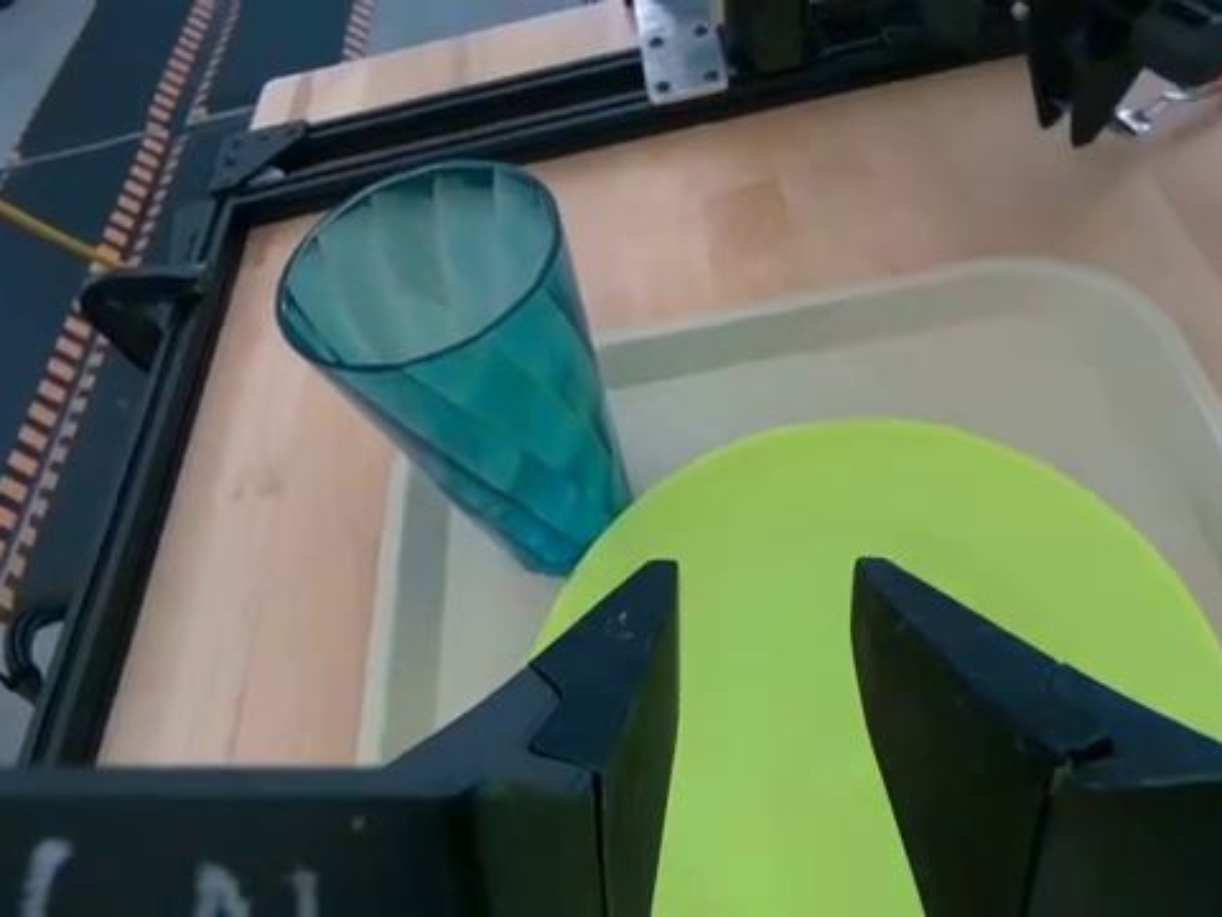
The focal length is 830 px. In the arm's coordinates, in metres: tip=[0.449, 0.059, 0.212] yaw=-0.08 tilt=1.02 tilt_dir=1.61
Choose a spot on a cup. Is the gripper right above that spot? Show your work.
Cup: at (428, 309)
Where the gripper would land: (842, 900)
Gap right in the picture ≈ -0.123 m
Gap up in the picture ≈ 0.171 m
Picture right, in the arm's axes = (cos(yaw), sin(yaw)) = (cos(-0.08), sin(-0.08)) = (0.997, -0.080)
Picture up, in the arm's axes = (-sin(yaw), cos(yaw)) = (0.080, 0.997)
Move = gap right × picture right + gap up × picture up = -0.123 × (0.997, -0.080) + 0.171 × (0.080, 0.997) = (-0.109, 0.180) m
Target = tip + move = (0.449, 0.059) + (-0.109, 0.180) = (0.340, 0.239) m
Distance to move = √((-0.109)² + 0.180²) = 0.210 m
Lined up (within 0.02 m)? 0.210 ≥ 0.02, so no
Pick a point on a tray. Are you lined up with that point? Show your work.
Tray: at (1024, 352)
Where the gripper would land: (842, 900)
Gap right in the picture ≈ 0.106 m
Gap up in the picture ≈ 0.219 m
Picture right, in the arm's axes = (cos(yaw), sin(yaw)) = (cos(-0.08), sin(-0.08)) = (0.997, -0.080)
Picture up, in the arm's axes = (-sin(yaw), cos(yaw)) = (0.080, 0.997)
Move = gap right × picture right + gap up × picture up = 0.106 × (0.997, -0.080) + 0.219 × (0.080, 0.997) = (0.123, 0.210) m
Target = tip + move = (0.449, 0.059) + (0.123, 0.210) = (0.572, 0.269) m
Distance to move = √(0.123² + 0.210²) = 0.243 m
Lined up (within 0.02 m)? 0.243 ≥ 0.02, so no
